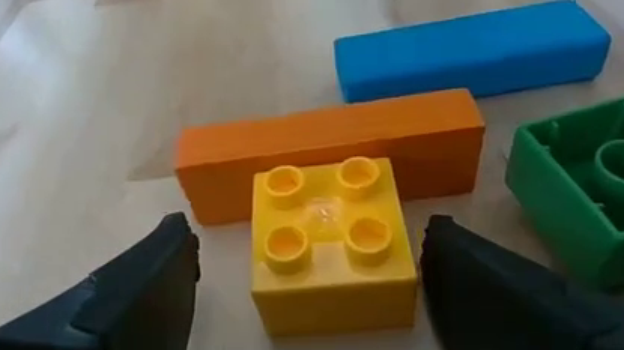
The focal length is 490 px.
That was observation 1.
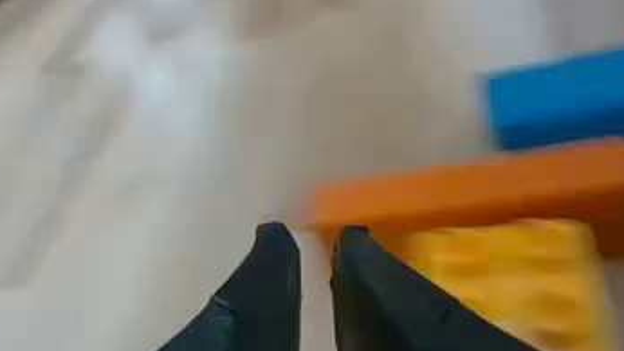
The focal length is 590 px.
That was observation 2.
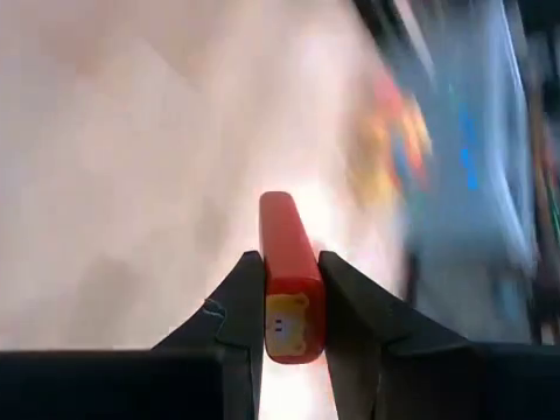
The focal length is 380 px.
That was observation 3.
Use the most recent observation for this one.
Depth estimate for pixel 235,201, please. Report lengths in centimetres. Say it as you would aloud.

twenty-nine centimetres

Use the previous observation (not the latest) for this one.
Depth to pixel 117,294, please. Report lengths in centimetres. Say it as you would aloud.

eighteen centimetres

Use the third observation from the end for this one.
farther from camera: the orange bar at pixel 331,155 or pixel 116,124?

pixel 116,124

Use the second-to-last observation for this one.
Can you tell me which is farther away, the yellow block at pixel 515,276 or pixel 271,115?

pixel 271,115

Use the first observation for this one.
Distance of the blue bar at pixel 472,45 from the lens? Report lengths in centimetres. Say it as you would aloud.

fifteen centimetres

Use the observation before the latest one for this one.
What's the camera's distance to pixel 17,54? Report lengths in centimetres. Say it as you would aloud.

thirty-seven centimetres

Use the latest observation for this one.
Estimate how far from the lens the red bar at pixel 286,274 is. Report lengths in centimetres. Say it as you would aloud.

nine centimetres

